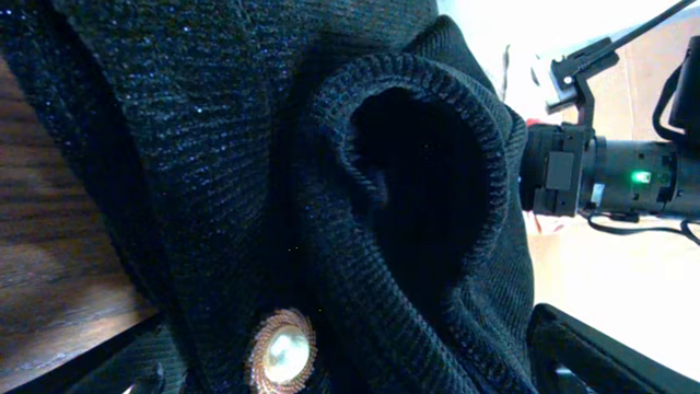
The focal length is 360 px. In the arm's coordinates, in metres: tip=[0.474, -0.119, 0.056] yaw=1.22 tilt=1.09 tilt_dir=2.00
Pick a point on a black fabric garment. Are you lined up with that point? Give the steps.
Black fabric garment: at (288, 135)
Where the gripper would land, going straight down: (349, 323)
Error right in the image ≈ -0.017 m
Error up in the image ≈ 0.050 m
Image right, in the arm's axes = (cos(yaw), sin(yaw)) = (cos(1.22), sin(1.22)) = (0.344, 0.939)
Image up, in the arm's axes = (-sin(yaw), cos(yaw)) = (-0.939, 0.344)
Move = error right × image right + error up × image up = -0.017 × (0.344, 0.939) + 0.050 × (-0.939, 0.344) = (-0.053, 0.001) m
Target = tip + move = (0.474, -0.119) + (-0.053, 0.001) = (0.421, -0.118) m
Distance to move = √((-0.053)² + 0.001²) = 0.053 m
Lined up (within 0.02 m)? 0.053 ≥ 0.02, so no
